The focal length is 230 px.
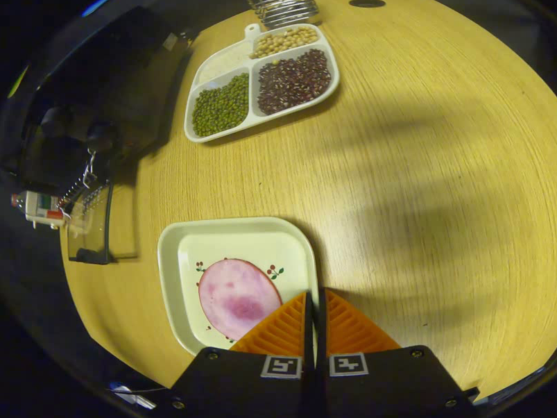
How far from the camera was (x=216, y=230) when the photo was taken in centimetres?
16.7

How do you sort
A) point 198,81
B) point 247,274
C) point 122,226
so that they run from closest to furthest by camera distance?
point 247,274
point 198,81
point 122,226

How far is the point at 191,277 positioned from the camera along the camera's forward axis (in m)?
0.177

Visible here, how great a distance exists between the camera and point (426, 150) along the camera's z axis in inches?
4.61

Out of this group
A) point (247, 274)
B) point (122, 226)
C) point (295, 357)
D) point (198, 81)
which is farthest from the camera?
point (122, 226)

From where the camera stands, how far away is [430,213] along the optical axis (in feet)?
0.370

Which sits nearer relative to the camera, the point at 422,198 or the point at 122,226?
the point at 422,198

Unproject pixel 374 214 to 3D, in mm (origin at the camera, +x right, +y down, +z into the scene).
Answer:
(60, 4, 128)

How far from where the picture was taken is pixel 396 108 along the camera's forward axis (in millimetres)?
128

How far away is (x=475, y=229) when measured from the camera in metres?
0.098

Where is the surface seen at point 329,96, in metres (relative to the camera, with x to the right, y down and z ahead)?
(0.037, -0.100, 0.150)

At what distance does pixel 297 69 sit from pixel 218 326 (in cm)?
25.0

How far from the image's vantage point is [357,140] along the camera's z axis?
13.8 cm

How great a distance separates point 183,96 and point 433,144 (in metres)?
0.281

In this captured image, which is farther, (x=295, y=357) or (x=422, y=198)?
(x=422, y=198)

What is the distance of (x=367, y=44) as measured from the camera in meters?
0.141

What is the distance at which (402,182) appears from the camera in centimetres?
12.2

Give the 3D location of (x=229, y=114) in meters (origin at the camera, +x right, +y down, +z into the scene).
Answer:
(-0.045, -0.092, 0.173)

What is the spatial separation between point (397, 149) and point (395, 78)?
0.076 metres

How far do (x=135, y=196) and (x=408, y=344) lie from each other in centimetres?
33.0

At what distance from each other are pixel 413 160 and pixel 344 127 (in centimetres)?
5.5

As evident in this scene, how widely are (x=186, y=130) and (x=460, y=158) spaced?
0.750 ft

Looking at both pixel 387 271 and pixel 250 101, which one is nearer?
pixel 387 271
